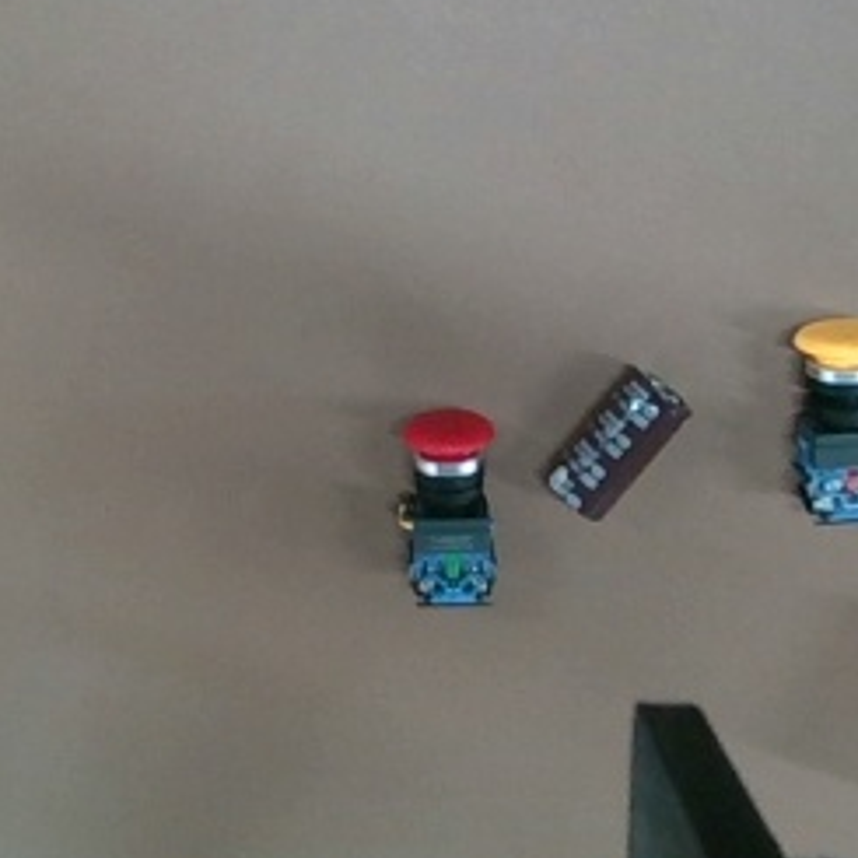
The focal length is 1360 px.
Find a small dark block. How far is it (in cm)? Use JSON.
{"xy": [614, 443], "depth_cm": 55.7}
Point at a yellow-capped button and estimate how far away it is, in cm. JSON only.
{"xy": [838, 414], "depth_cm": 54.6}
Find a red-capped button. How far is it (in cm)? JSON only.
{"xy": [450, 506], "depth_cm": 56.2}
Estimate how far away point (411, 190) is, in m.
0.565
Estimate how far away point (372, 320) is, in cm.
57.6
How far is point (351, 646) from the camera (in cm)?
60.4
